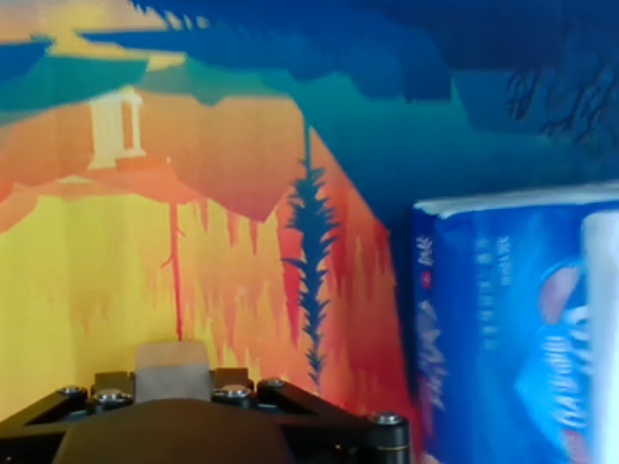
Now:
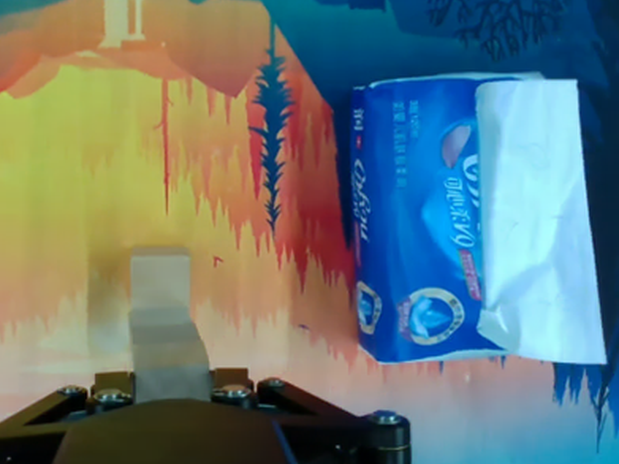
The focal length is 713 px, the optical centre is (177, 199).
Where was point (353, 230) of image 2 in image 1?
[420, 386]
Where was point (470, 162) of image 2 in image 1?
[579, 316]
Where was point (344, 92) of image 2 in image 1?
[402, 209]
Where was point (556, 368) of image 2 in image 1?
out of view
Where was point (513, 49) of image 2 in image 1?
[616, 143]
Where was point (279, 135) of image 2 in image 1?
[320, 266]
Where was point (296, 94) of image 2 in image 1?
[341, 213]
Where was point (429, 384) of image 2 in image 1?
out of view
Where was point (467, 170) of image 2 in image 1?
[575, 326]
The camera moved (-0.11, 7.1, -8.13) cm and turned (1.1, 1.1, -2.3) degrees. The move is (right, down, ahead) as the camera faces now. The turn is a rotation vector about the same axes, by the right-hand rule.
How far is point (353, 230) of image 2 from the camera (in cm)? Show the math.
Match in image 1: (420, 386)
Lens distortion: small
Corrected for the turn = (420, 386) rotated by (-1.1, -1.1, 2.3) degrees = (398, 409)
Shift in y = 409 - 230 = 179 px
Pixels from centre = 409 - 199 = 210 px
Depth = (focal length · move down - pixels from centre · move ahead) / shift = (713 · 7.1 - 210 · (-8.13)) / 179 = (5062.3 - (-1707.3)) / 179 = 6769.6 / 179 = 37.8 cm
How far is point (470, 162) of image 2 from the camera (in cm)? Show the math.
Match in image 1: (579, 316)
Lens distortion: small
Corrected for the turn = (579, 316) rotated by (-1.1, -1.1, 2.3) degrees = (557, 344)
Shift in y = 344 - 162 = 182 px
Pixels from centre = 344 - 199 = 145 px
Depth = (focal length · move down - pixels from centre · move ahead) / shift = (713 · 7.1 - 145 · (-8.13)) / 182 = (5062.3 - (-1178.85)) / 182 = 6241.15 / 182 = 34.3 cm
